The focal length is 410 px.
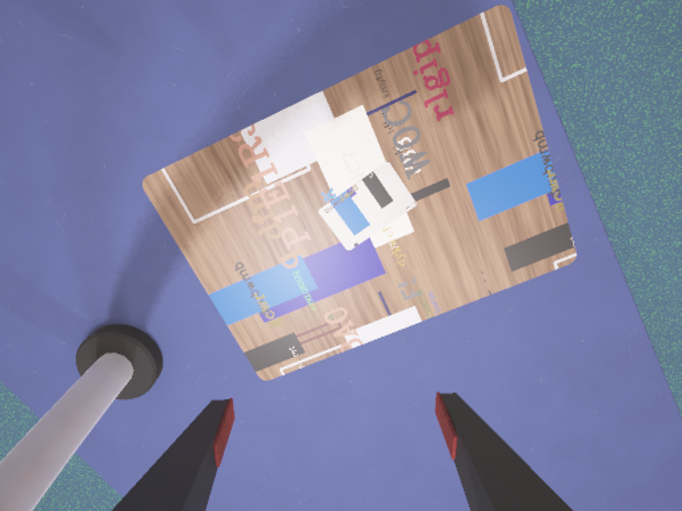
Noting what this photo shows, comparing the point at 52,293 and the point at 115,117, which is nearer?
the point at 115,117

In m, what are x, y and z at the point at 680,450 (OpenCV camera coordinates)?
(0.432, 0.249, 0.518)

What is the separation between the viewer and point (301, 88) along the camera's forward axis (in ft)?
1.233

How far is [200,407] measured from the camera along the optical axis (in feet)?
1.630

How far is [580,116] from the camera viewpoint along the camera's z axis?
3.364 ft

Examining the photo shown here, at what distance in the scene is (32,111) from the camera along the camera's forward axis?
383mm

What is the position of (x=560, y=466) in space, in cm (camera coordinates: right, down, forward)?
(28.4, 27.4, 52.7)

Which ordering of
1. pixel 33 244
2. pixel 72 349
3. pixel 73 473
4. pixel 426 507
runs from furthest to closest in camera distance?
pixel 73 473 > pixel 426 507 > pixel 72 349 > pixel 33 244

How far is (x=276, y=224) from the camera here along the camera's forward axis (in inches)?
16.48

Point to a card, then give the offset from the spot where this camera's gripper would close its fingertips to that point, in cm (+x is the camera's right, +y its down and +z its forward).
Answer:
(368, 206), offset (3.0, -10.6, 25.8)

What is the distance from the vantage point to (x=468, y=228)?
42.0 centimetres

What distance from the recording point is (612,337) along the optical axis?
0.463m

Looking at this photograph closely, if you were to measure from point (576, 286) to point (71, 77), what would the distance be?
1.790 feet

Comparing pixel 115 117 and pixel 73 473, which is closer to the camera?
pixel 115 117

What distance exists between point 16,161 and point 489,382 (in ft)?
1.833

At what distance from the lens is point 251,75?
0.372m

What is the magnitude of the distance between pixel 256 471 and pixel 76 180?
409 mm

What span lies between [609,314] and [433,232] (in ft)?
0.739
